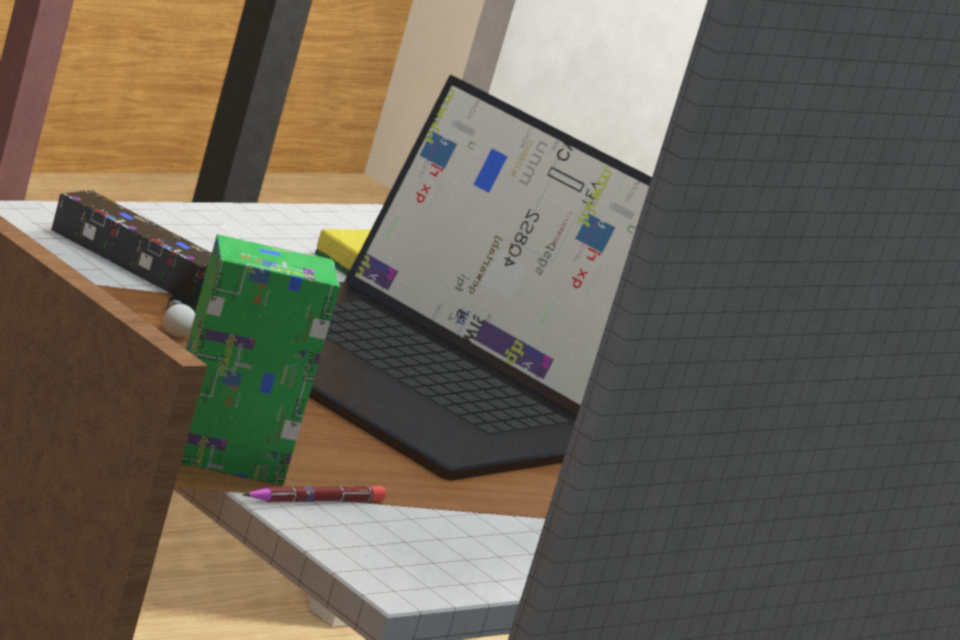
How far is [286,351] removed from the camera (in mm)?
2520

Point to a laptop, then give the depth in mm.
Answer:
[480,291], 2959 mm

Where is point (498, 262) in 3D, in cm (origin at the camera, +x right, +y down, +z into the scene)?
(1.7, -5.2, 295.5)

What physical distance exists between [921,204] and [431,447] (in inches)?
21.17

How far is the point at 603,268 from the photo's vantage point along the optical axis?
2.893 metres

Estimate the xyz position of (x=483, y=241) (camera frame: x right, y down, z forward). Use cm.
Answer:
(0.3, -7.2, 296.9)

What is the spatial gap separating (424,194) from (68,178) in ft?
10.554

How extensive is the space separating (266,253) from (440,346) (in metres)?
0.440

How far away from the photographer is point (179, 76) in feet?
20.558

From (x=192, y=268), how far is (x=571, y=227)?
1.123 feet

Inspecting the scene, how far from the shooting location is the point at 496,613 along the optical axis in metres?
2.465

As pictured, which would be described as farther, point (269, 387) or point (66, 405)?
point (269, 387)

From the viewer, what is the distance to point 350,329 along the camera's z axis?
2916mm

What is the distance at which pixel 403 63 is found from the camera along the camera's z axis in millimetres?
6639

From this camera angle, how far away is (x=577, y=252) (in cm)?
291.2

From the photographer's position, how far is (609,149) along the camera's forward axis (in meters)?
4.523

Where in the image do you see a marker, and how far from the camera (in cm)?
(319,494), 254.3 cm

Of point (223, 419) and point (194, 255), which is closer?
point (223, 419)

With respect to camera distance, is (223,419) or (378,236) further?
(378,236)
